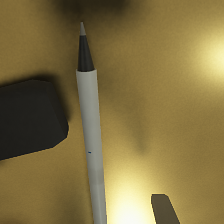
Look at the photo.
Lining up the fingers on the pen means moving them 1.2 centimeters to the right and 3.2 centimeters up.
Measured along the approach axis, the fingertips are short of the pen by 0.6 centimeters.
